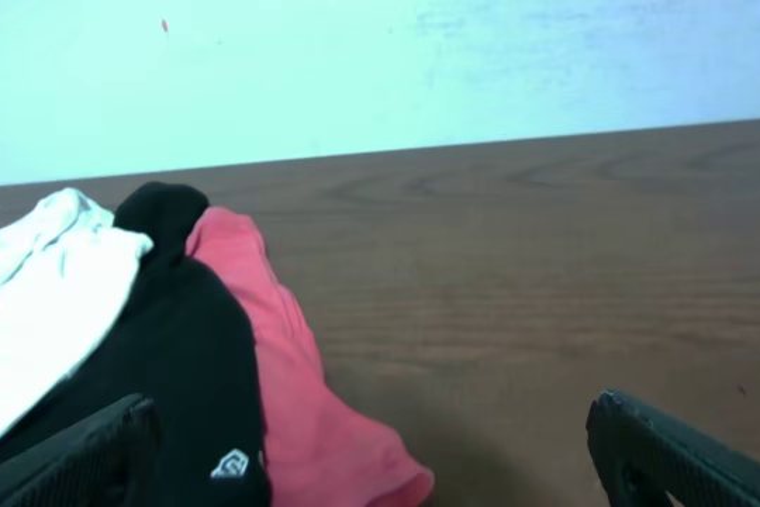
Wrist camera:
sideways offset of the black cloth garment at pixel column 176, row 352 from fingertips: Left by 13 cm
tool-frame planar TCP move to the coral-red cloth garment at pixel column 341, row 464: Left by 2 cm / down by 13 cm
fingertip advance needed to reach the black cloth garment at pixel column 176, row 352: 17 cm
